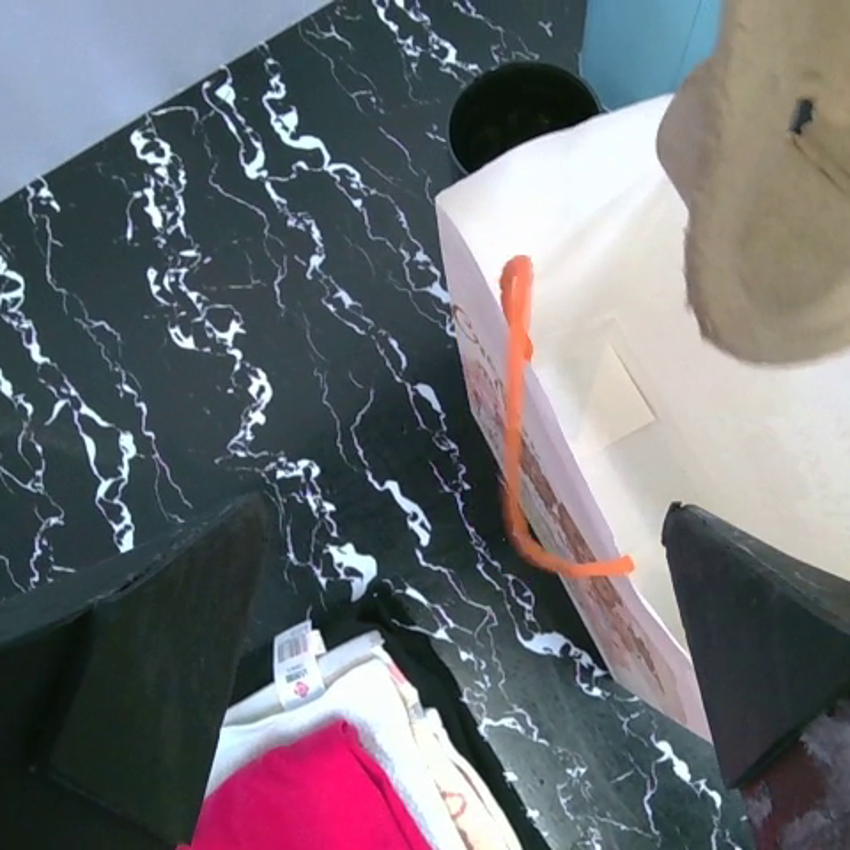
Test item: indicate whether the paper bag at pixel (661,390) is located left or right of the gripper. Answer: right
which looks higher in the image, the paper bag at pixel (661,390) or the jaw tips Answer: the paper bag at pixel (661,390)
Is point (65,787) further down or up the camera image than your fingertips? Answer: down
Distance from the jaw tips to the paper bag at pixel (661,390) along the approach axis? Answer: about 0.239 metres
